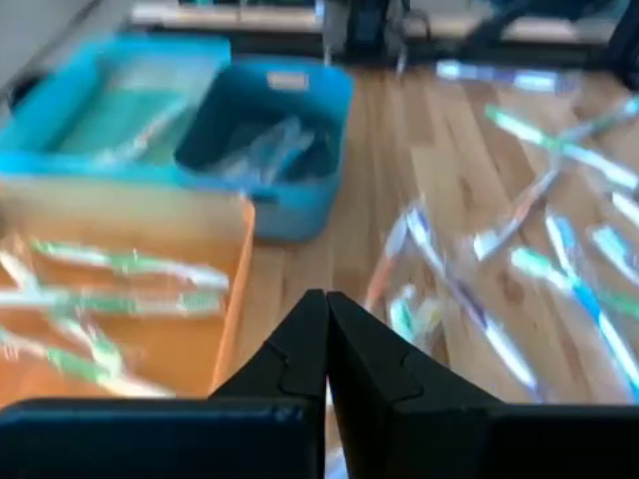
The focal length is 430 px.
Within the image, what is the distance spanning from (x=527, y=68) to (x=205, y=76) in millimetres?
452

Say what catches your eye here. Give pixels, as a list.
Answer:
- dark blue bin (256, 132)

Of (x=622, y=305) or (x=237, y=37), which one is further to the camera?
(x=237, y=37)

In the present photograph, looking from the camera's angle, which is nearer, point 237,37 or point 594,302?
point 594,302

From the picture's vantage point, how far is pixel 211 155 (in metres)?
0.431

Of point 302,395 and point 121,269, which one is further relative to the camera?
point 121,269

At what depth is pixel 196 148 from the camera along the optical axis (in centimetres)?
39.4

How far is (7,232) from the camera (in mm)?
369

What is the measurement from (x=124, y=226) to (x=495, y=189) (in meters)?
0.372

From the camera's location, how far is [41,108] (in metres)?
0.438

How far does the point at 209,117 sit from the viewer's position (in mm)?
428

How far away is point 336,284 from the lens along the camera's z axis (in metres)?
0.369

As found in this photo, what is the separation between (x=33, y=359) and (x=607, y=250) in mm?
485

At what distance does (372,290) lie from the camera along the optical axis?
0.363 meters

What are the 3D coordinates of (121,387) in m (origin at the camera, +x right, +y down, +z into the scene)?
(-0.135, 0.102, 0.283)

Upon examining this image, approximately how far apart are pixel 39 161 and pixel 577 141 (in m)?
0.576

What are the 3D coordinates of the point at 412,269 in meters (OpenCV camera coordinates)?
(0.079, 0.026, 0.381)

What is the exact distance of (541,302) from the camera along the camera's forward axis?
1.213ft
